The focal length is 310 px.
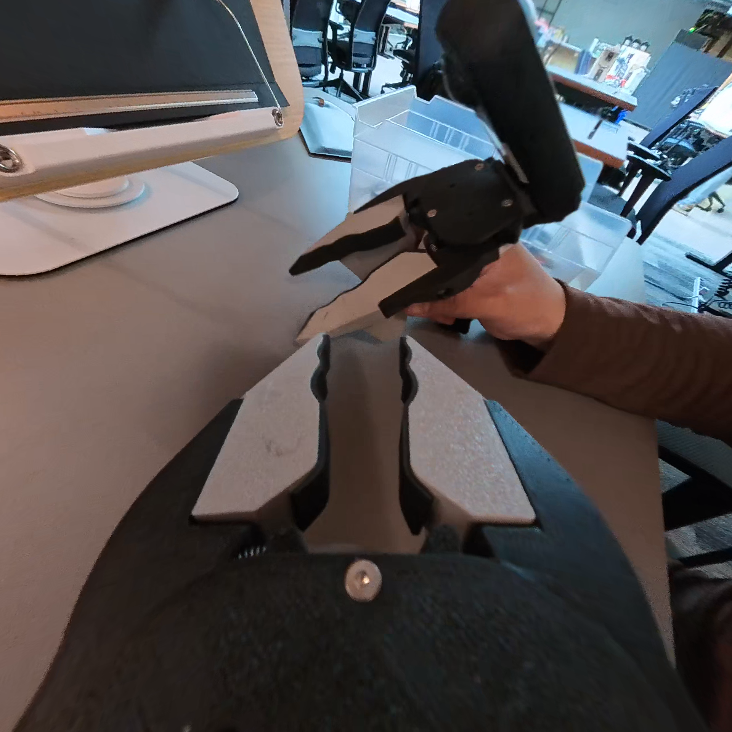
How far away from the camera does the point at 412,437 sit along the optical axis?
0.267ft

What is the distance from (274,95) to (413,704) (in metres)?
0.375

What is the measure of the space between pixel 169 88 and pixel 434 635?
307 mm

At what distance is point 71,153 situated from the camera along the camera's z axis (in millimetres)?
155

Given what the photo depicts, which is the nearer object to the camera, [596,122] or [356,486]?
[356,486]

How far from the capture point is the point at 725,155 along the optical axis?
140.0 centimetres

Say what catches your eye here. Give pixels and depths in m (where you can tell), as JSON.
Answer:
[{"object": "clear plastic bin", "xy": [396, 130]}, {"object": "grey table", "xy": [138, 356], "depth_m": 0.196}]

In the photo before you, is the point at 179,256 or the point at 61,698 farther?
the point at 179,256

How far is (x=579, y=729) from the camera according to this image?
0.037m

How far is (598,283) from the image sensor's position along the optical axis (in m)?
0.418

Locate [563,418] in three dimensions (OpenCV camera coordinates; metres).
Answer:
(0.160, 0.043, 0.249)

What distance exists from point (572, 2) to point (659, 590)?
706.4cm

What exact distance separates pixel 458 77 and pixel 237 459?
0.166 metres

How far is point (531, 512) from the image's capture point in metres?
0.064

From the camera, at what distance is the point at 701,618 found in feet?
0.850

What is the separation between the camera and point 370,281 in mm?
190

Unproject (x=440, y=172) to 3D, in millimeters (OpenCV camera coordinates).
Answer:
(48, -126, 201)

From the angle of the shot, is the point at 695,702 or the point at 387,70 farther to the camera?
the point at 387,70
